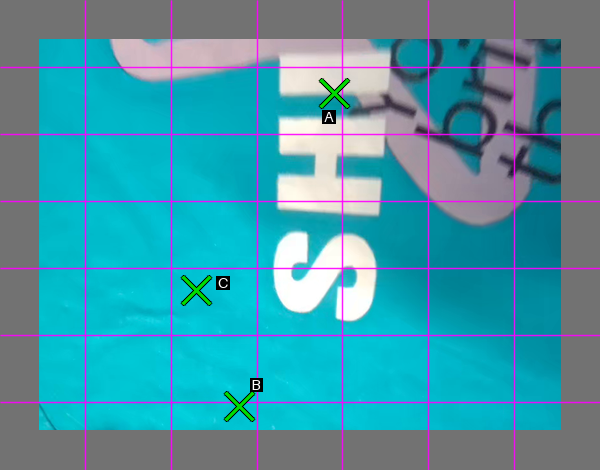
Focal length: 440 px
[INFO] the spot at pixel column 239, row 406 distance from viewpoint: 0.16 meters
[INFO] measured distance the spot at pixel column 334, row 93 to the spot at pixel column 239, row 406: 0.11 meters
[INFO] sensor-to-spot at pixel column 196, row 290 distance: 0.15 meters
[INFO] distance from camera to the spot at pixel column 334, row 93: 0.13 meters
